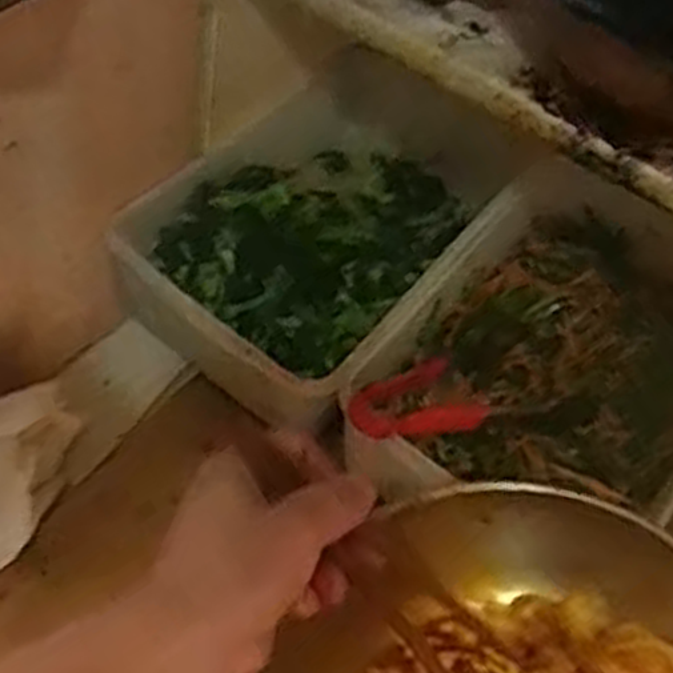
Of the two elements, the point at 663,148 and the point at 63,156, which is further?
the point at 63,156

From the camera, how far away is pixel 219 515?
0.432m

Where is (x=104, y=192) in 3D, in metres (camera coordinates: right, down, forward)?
(-0.162, -0.101, 0.733)

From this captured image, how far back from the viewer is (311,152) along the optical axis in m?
0.966

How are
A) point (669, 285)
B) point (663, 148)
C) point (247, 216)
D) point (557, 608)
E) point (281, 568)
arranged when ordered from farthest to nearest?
point (669, 285), point (247, 216), point (663, 148), point (557, 608), point (281, 568)

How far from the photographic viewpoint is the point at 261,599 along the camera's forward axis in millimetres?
413

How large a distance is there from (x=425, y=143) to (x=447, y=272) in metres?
0.254

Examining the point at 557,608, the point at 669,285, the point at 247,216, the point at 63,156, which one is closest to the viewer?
the point at 557,608

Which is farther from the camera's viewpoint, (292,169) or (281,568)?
(292,169)

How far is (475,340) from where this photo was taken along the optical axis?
31.83 inches

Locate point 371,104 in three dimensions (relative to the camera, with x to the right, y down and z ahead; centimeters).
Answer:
(3.1, -21.0, 96.2)

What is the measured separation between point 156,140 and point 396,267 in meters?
0.224

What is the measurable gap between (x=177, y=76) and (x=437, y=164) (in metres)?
0.330

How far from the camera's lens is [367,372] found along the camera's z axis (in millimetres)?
709

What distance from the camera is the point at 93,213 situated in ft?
2.410

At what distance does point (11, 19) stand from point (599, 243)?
0.532 m

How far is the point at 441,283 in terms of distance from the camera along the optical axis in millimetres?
765

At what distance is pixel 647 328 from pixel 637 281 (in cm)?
4.9

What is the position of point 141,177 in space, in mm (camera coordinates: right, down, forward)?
(-141, -115, 757)

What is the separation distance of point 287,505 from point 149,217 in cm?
40.9

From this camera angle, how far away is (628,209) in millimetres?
916

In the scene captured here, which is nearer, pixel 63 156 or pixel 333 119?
pixel 63 156

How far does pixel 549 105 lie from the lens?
0.616 m
